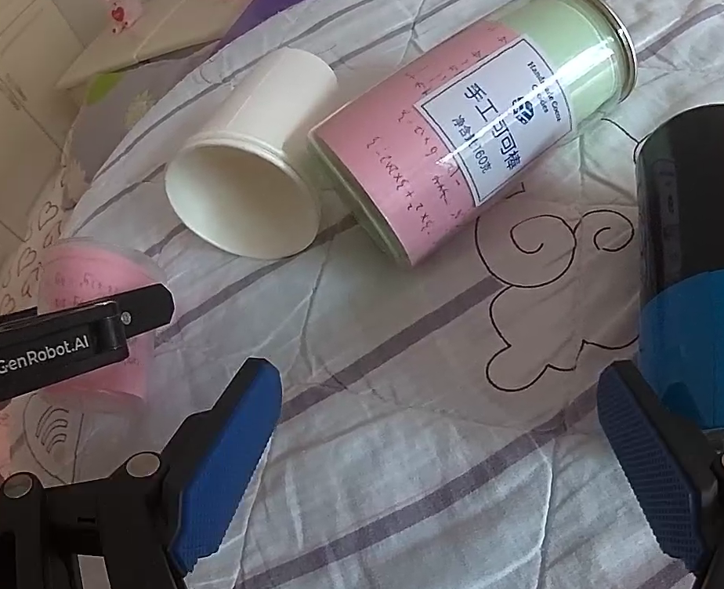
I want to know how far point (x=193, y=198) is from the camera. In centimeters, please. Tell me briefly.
Estimated at 21.4 cm.
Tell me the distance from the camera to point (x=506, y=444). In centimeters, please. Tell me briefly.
15.5 cm.
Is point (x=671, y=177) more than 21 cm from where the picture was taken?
no
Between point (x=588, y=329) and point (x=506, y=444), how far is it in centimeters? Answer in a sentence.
My estimate is 5.1 cm.
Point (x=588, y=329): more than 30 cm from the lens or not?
no
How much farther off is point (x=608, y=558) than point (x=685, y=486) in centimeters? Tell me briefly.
Looks like 5.9 cm.
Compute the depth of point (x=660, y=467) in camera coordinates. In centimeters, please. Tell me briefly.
7.4 cm from the camera.
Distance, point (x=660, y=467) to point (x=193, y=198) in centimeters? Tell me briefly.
20.8 cm
